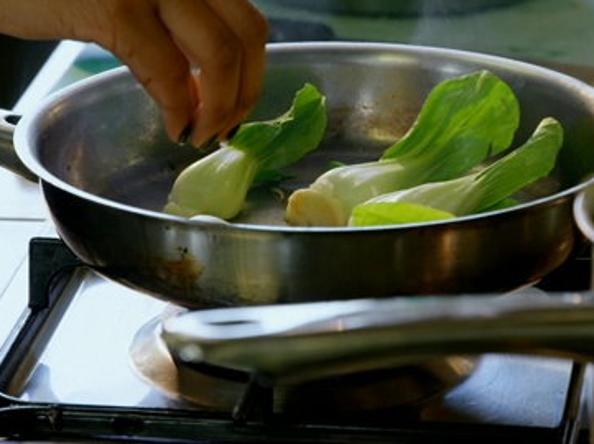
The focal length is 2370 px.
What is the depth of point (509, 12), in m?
1.566
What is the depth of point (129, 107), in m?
1.144
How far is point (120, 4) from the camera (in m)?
1.023
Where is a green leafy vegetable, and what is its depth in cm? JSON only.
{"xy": [420, 152], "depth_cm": 113.1}
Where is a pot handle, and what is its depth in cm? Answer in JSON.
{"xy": [425, 334], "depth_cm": 77.7}
